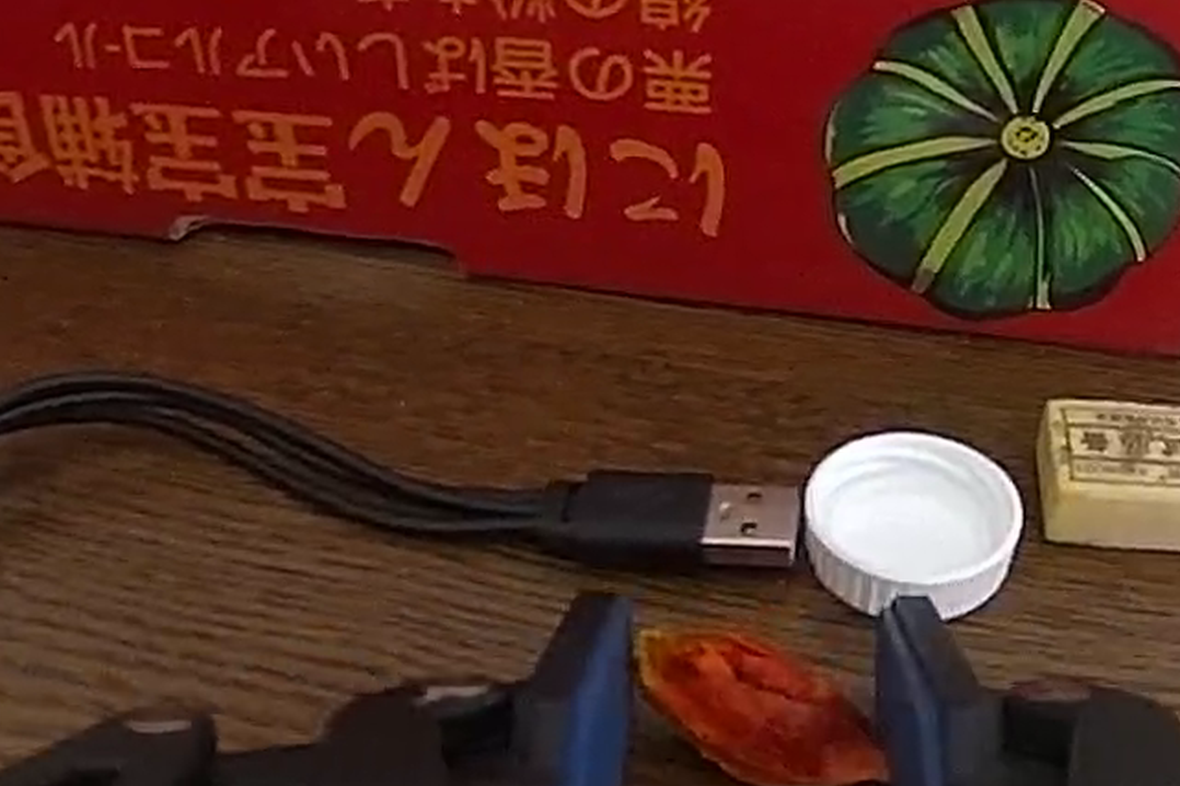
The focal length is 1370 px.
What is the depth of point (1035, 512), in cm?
20.2
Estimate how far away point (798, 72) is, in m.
0.21
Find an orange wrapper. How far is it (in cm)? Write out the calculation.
Location: (763, 709)
Endpoints: (728, 779), (789, 651)
Apparent size = sqrt((789 - 728)^2 + (779 - 651)^2) = 142 px
Actual size ≈ 1.7 cm
Distance = focal length * actual size / apparent size = 1370 * 1.7 / 142 = 16.4 cm
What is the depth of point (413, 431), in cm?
21.2
